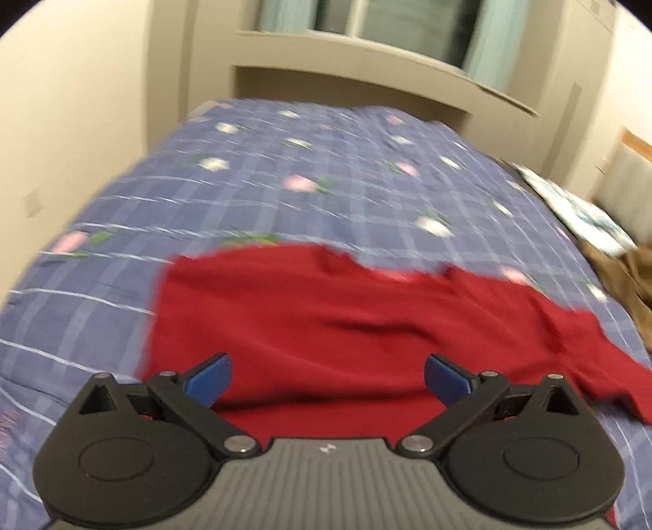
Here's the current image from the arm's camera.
the spot at pixel (583, 254) camera depth: 21.6 inches.
straight-line distance the spot at pixel (304, 34) to the spot at pixel (81, 232): 76.1 inches.
the spot at pixel (81, 232) compared to the spot at pixel (99, 382), nearer: The spot at pixel (99, 382).
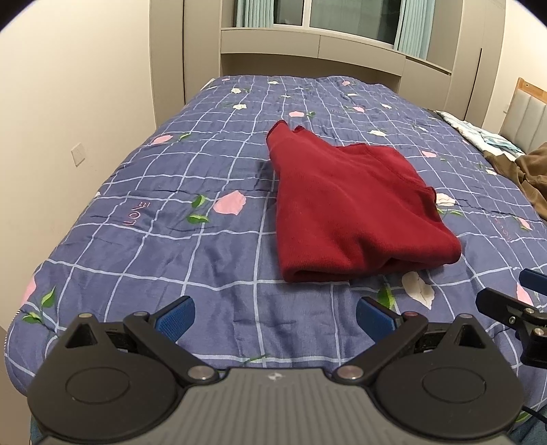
the spot at pixel (478, 229) camera depth: 12.2 inches.
straight-line distance the spot at pixel (478, 229) to the spot at pixel (95, 299): 20.1 inches.
the spot at pixel (307, 327) compared to the spot at pixel (416, 181), nearer: The spot at pixel (307, 327).
